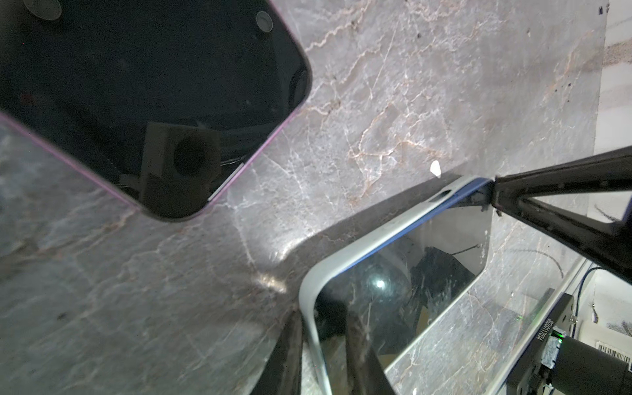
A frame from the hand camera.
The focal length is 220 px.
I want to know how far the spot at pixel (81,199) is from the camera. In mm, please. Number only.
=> 60
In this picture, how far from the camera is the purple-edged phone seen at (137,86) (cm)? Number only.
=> 5.8
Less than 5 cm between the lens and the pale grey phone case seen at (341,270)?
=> nope
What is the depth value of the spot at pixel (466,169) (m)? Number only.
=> 0.160
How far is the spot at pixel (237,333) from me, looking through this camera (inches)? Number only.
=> 3.4
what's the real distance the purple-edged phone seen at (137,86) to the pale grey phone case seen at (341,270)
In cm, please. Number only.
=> 8.7
